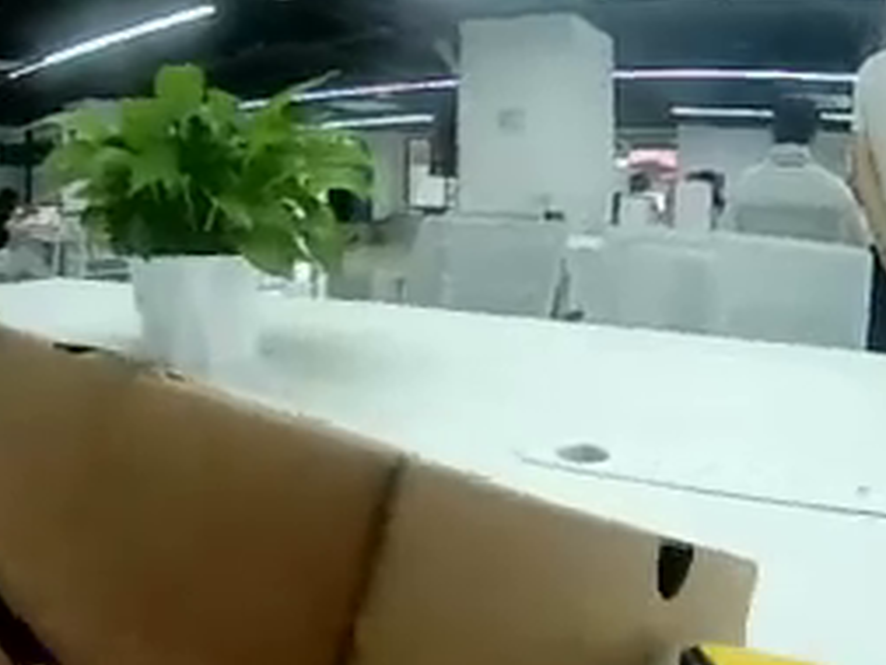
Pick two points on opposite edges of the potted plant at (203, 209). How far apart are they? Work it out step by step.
Real span ≈ 27.0 cm
Edges: (125, 252), (347, 133)
Span in pixels = √((347 − 125)² + (252 − 133)²) = 252 px
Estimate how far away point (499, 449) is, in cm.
54.9
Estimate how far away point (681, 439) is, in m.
0.56
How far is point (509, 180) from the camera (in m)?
5.42
